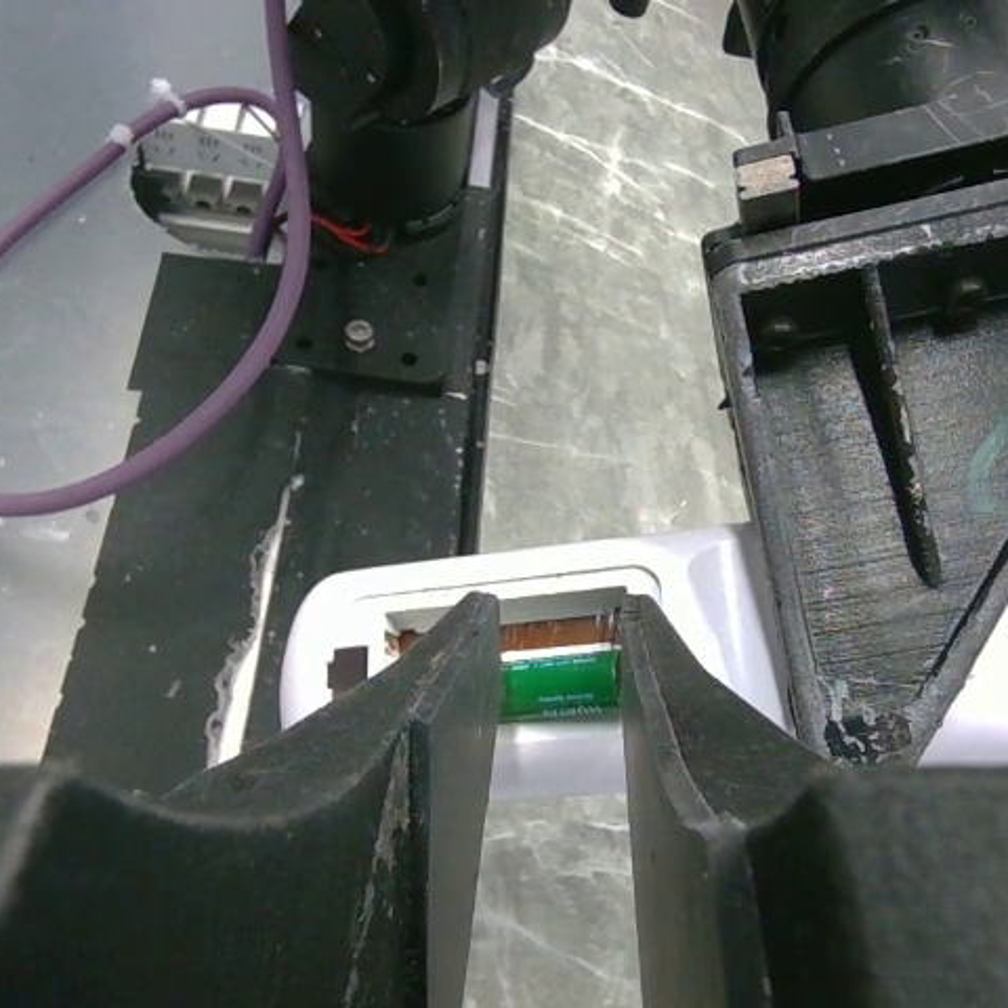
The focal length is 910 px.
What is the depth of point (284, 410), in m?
0.34
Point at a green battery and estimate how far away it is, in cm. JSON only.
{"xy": [563, 677], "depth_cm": 15.1}
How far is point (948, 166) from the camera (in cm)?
14.5
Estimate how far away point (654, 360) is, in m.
0.40
